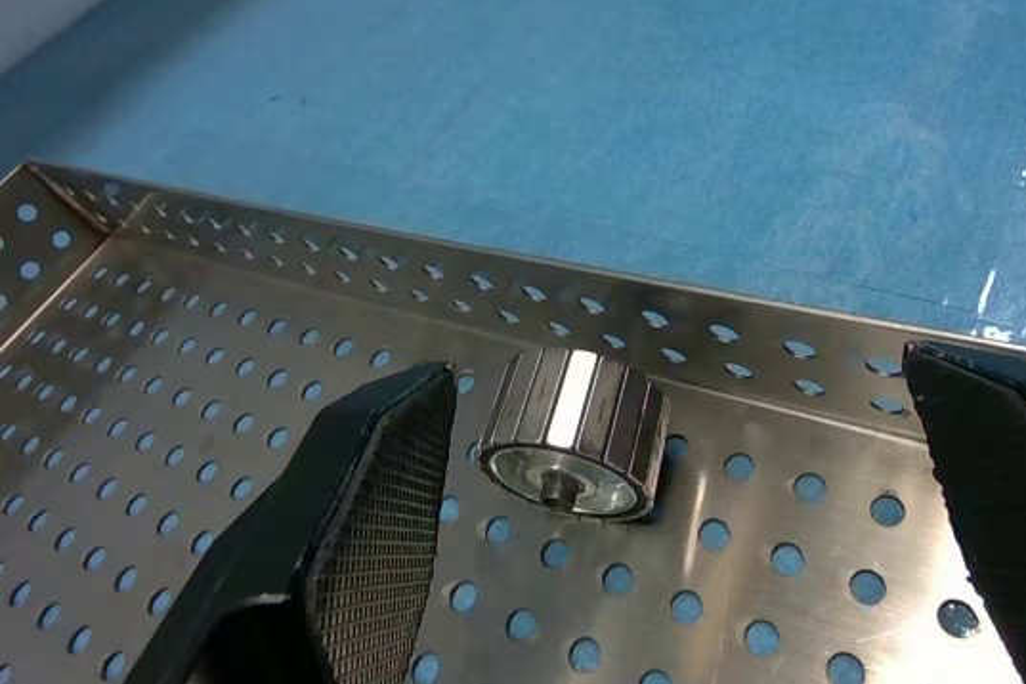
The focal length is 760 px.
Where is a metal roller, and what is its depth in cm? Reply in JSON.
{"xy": [576, 432], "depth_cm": 16.2}
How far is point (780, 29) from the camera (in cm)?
27.4
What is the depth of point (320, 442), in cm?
7.6
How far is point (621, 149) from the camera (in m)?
0.256
